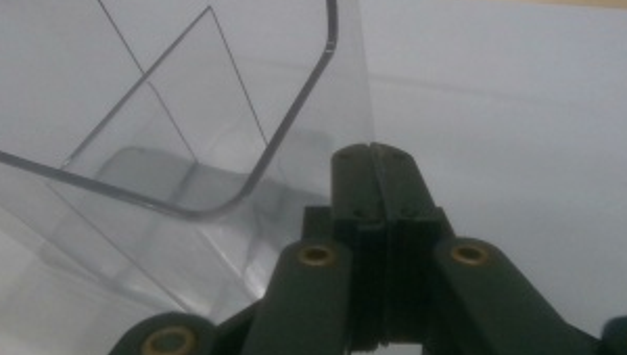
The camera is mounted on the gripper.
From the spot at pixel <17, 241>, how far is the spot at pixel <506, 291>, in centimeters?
19.6 cm
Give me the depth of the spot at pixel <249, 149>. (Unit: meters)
0.200 m
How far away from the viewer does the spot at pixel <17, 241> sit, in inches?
7.5 in
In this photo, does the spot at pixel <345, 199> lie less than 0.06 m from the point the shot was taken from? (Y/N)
N
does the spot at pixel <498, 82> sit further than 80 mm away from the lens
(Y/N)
Y
